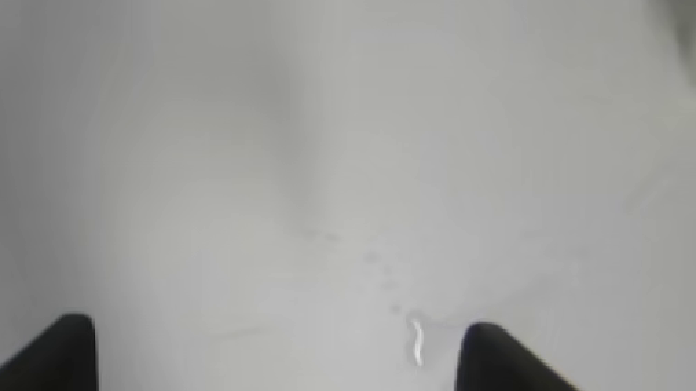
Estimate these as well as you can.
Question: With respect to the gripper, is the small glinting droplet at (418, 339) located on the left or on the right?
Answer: Right

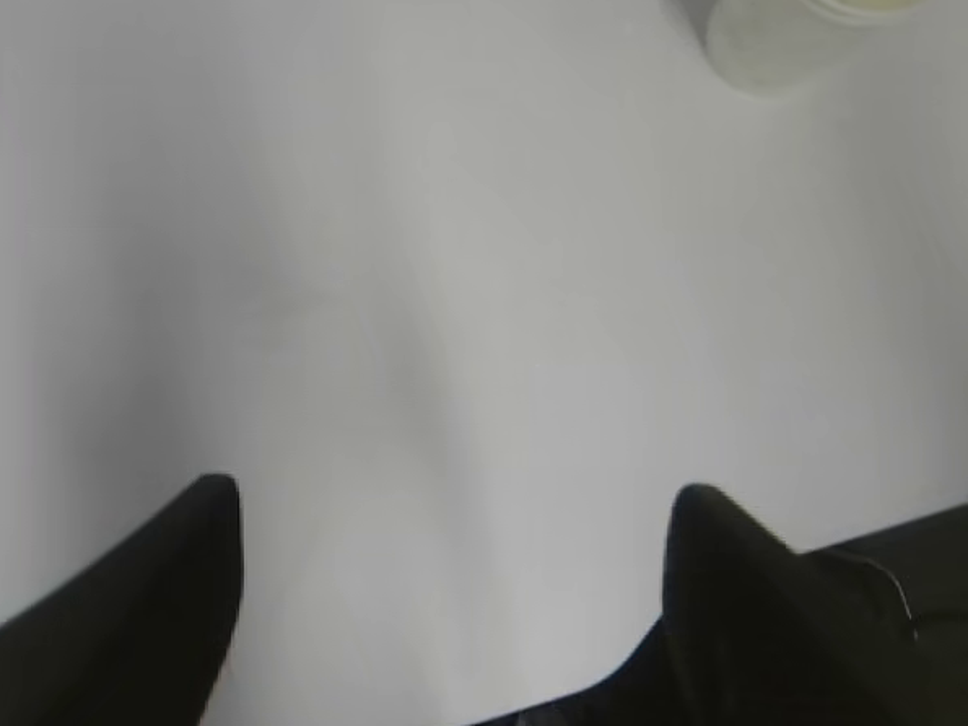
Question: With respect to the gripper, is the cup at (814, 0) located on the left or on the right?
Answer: Right

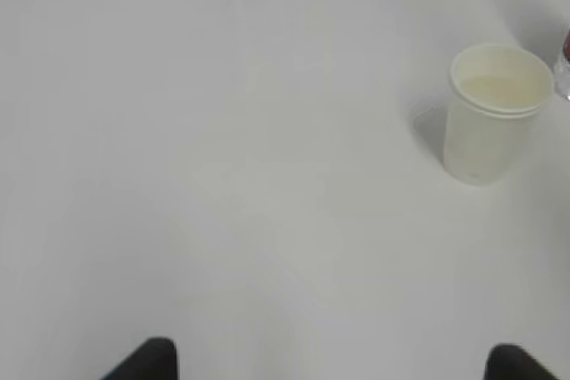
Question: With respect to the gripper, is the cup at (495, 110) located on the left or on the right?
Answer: Right

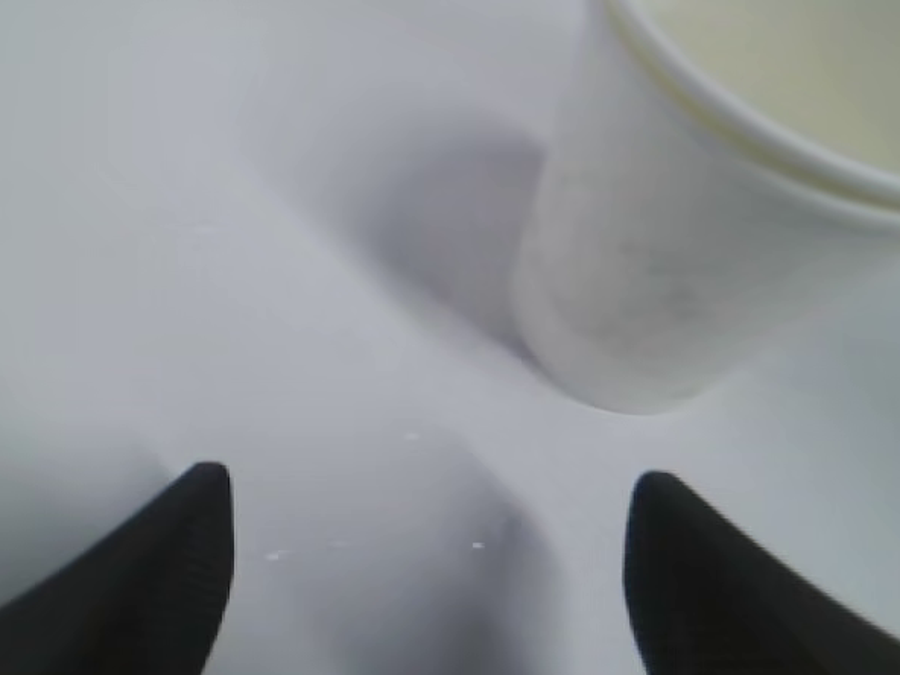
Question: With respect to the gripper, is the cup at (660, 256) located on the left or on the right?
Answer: Right

